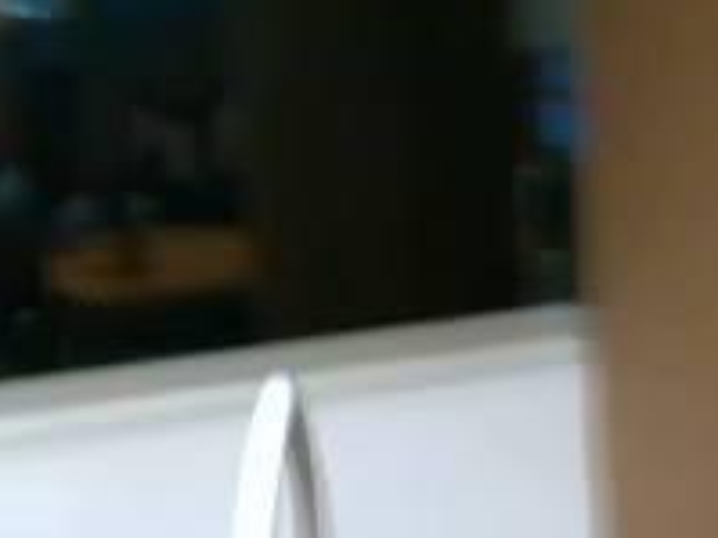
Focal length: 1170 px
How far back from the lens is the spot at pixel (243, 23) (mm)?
Looks like 810 millimetres.
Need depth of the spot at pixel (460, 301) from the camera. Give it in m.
Approximately 0.880 metres.
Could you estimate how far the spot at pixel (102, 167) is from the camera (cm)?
Maybe 79.7 centimetres.
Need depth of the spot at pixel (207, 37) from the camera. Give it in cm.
I'd estimate 80.5 centimetres.
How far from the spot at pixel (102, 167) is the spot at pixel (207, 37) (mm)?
Straight line: 116 millimetres.
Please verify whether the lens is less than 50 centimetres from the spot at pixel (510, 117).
no
